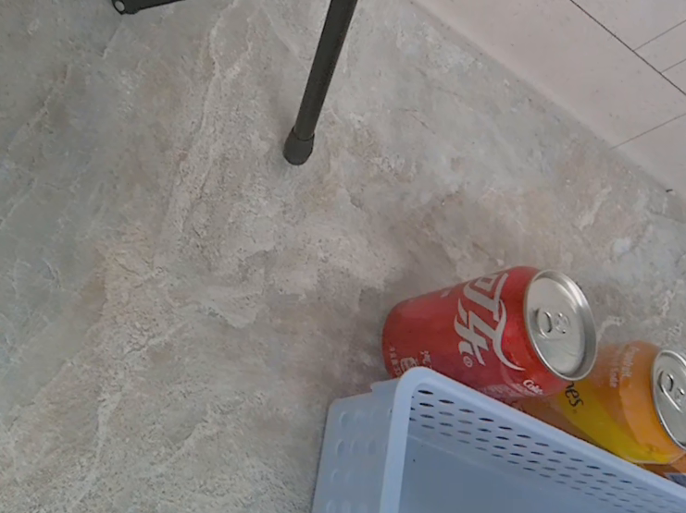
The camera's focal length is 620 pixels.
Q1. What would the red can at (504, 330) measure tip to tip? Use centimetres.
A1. 11.7 cm.

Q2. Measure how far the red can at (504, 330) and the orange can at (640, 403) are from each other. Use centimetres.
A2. 9.9 cm.

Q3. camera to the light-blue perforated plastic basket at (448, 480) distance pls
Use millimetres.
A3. 390 mm.

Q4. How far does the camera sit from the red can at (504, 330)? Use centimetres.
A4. 31.3 cm.

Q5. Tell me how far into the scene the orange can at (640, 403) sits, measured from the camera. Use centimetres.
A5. 33.9 cm.

